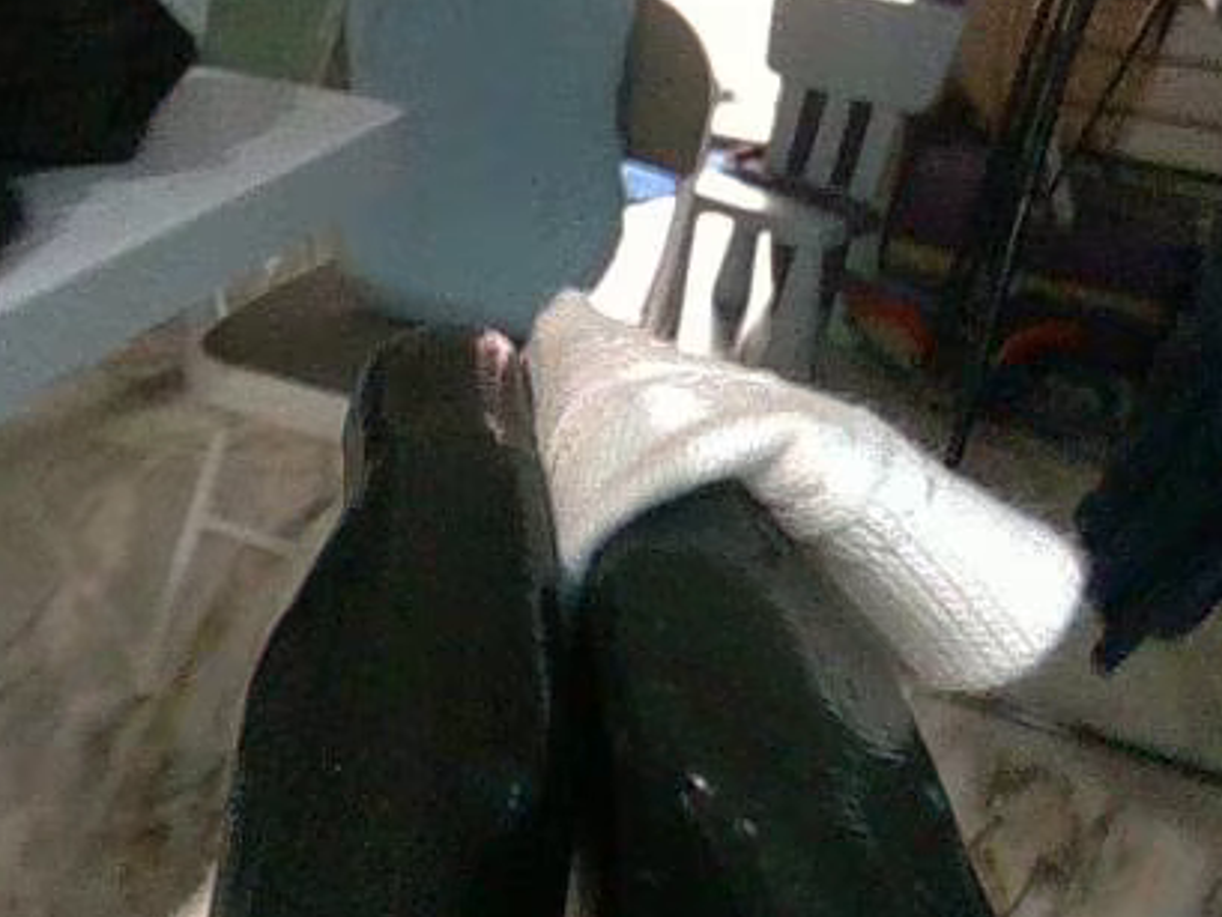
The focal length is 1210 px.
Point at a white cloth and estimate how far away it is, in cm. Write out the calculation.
Position in the image: (969, 586)
Opposite edges: (538, 424), (1062, 635)
Span in the image = √((1062 − 538)² + (635 − 424)²) = 565 px
Real span ≈ 3.4 cm
Depth = focal length × real span ÷ span in the image = 1210 × 3.4 ÷ 565 = 7.3 cm
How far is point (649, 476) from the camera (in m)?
0.068
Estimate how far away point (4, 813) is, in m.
1.132
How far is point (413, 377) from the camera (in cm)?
8.4
